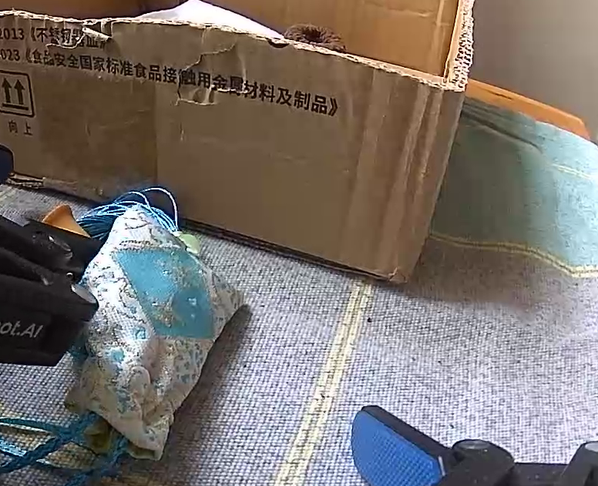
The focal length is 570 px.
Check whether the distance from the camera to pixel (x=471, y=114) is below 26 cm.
no

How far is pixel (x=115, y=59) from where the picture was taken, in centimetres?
18.2

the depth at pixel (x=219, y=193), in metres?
0.202

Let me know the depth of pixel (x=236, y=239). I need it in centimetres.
21.7

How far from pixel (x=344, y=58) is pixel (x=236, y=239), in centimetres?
8.4

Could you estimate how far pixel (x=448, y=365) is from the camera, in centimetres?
18.4

